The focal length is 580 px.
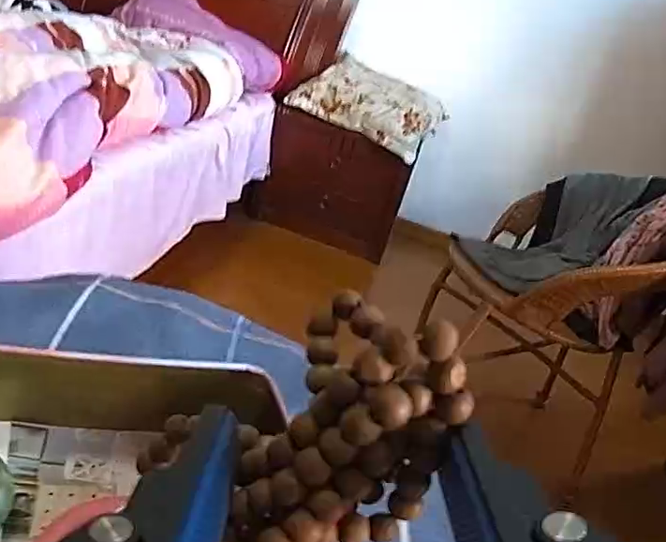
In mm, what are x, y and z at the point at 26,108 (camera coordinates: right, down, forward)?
(-439, -234, 717)

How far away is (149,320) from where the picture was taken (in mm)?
305

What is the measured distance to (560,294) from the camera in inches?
38.15

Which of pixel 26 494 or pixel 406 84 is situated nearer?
pixel 26 494

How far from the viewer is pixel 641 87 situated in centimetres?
209.9

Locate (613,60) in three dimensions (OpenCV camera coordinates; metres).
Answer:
(1.171, -0.879, 2.083)

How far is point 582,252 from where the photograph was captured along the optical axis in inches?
49.93

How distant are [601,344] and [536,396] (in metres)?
0.554

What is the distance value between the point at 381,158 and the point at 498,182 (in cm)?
63.2

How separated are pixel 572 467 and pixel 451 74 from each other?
1590 millimetres

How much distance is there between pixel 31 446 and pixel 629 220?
4.190 feet

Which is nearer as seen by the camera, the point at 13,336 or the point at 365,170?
the point at 13,336

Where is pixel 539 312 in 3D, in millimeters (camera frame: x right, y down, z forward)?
(384, 77, 1023)

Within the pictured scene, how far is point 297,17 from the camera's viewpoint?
202.9cm

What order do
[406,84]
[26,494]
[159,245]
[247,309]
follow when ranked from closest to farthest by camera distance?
1. [26,494]
2. [159,245]
3. [247,309]
4. [406,84]

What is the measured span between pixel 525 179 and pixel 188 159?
1535 mm

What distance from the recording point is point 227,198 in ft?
5.570

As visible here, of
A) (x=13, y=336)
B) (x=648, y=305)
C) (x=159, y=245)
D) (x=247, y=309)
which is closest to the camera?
(x=13, y=336)

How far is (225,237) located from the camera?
1.953 metres

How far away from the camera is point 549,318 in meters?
1.016

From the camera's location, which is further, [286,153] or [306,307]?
[286,153]

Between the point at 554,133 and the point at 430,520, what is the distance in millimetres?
2285

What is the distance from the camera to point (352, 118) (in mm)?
1967
